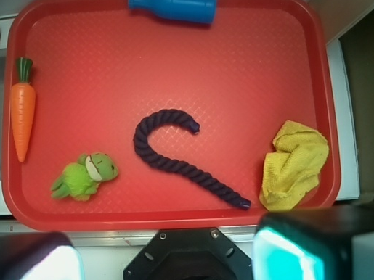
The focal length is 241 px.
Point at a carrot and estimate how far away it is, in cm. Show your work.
Position in the image: (22, 116)
Opposite edges: (22, 57), (22, 162)
Size in the image = 162 - 57 = 105 px
True size ≈ 13.6 cm
Distance = focal length · true size / size in the image = 241 · 13.6 / 105 = 31.2 cm
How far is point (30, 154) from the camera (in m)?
0.300
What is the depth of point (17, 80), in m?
0.302
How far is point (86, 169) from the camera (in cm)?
27.8
